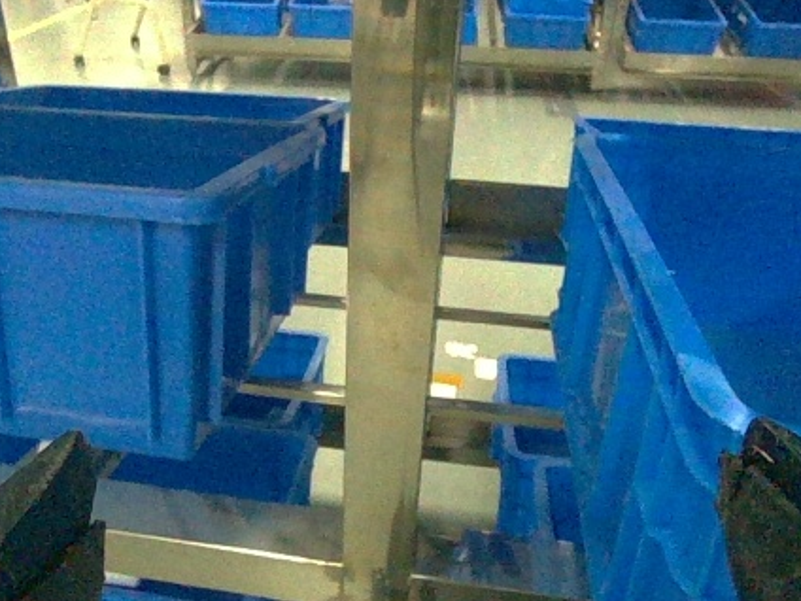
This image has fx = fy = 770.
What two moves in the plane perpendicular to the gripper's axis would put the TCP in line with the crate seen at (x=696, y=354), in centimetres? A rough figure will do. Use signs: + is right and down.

12, 10

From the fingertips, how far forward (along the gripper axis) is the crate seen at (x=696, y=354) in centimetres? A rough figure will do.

16

